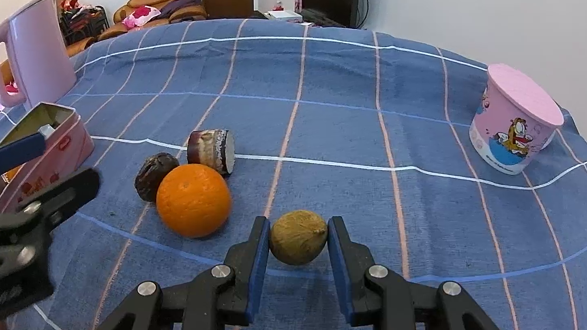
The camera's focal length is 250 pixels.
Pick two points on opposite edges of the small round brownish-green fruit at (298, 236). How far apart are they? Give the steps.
Physical size ~ 2.7 cm
Edge pixels: (294, 265), (302, 209)
Size in pixels = sqrt((302 - 294)**2 + (265 - 209)**2) = 57 px
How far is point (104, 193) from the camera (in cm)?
16.1
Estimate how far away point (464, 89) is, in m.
0.251
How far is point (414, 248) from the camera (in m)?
0.137
